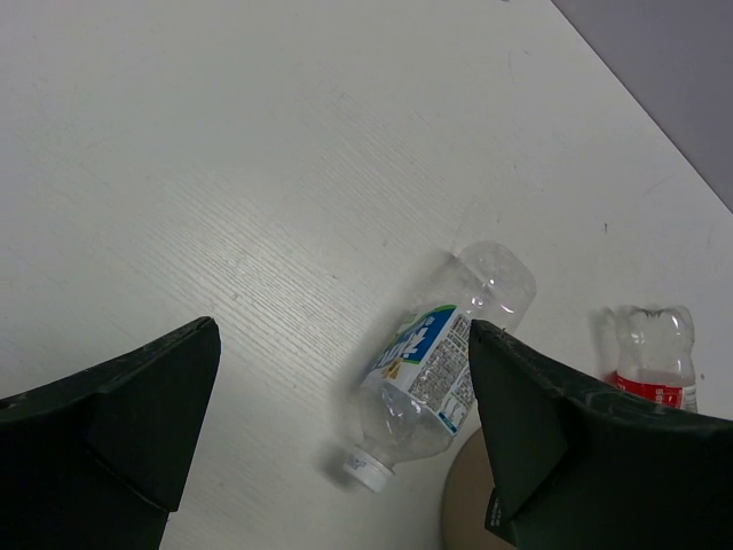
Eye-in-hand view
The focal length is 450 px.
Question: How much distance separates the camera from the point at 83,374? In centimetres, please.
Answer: 9.5 cm, roughly.

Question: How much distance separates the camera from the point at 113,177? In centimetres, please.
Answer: 29.3 cm, roughly.

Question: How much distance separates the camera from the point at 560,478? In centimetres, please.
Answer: 8.1 cm, roughly.

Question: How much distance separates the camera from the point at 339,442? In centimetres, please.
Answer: 32.6 cm, roughly.

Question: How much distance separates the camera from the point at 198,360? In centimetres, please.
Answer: 13.1 cm, roughly.

